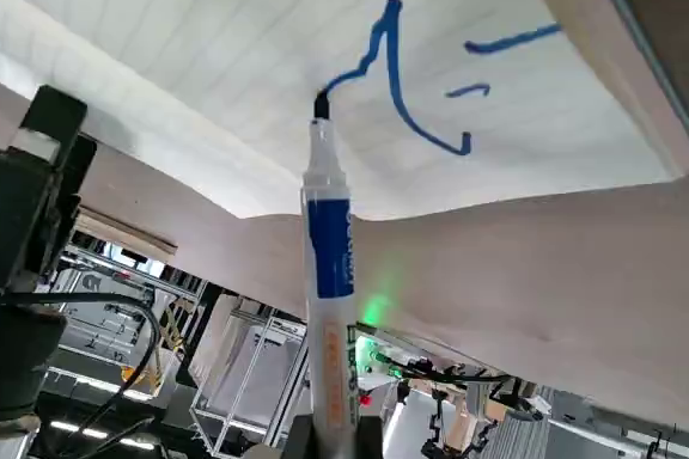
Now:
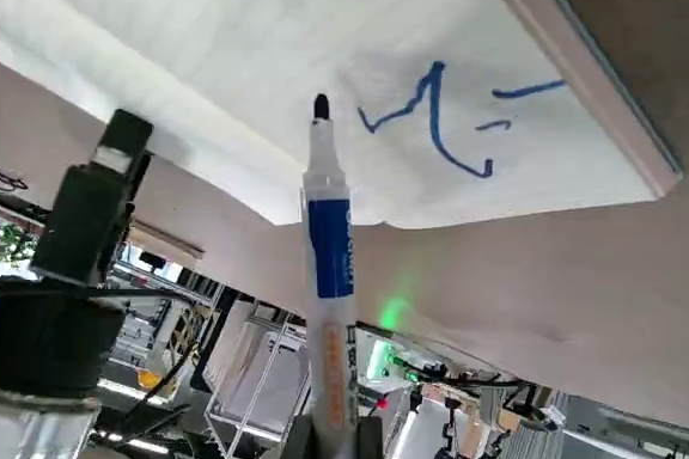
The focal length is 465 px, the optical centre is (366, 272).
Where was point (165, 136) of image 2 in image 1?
[105, 120]
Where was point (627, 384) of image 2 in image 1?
[617, 382]
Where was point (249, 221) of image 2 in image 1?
[214, 214]
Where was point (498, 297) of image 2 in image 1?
[481, 294]
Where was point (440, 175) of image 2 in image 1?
[409, 157]
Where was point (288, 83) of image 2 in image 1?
[216, 41]
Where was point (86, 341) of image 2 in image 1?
[16, 352]
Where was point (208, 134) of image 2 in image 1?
[145, 113]
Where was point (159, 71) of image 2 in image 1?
[68, 31]
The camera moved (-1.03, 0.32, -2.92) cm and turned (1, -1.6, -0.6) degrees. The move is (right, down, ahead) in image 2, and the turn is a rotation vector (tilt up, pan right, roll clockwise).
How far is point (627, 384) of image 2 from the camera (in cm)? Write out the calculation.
Match in image 1: (617, 382)
Lens distortion: small
Corrected for the turn = (617, 382) rotated by (-1, 1.6, 0.6) degrees = (634, 395)
Parallax in y = 395 − 384 = 11 px
Pixels from centre = 395 − 272 = 123 px
Depth = (focal length × move down − pixels from centre × move ahead) / parallax = (465 × 0.32 − 123 × (-2.92)) / 11 = (148.8 − (-359.16)) / 11 = 507.96 / 11 = 46.2 cm
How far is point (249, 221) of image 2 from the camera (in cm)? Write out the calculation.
Match in image 1: (214, 214)
Lens distortion: small
Corrected for the turn = (214, 214) rotated by (-1, 1.6, 0.6) degrees = (229, 221)
Parallax in x = 229 − 249 = -20 px
Pixels from centre = 229 − 366 = -137 px
Depth = (focal length × move right − pixels from centre × move ahead) / parallax = (465 × (-1.03) − (-137) × (-2.92)) / (-20) = (-478.95 − 400.04) / (-20) = -878.99 / (-20) = 43.9 cm
